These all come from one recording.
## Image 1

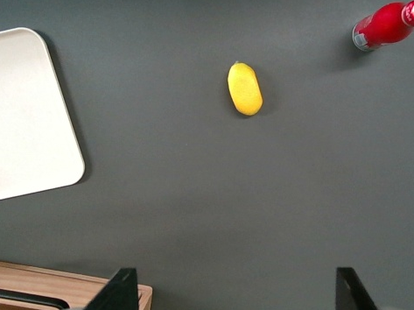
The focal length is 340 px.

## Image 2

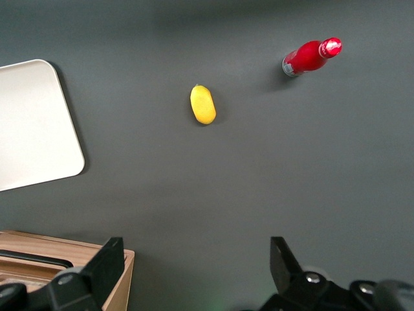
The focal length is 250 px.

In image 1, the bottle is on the right.
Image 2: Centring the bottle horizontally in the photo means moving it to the left.
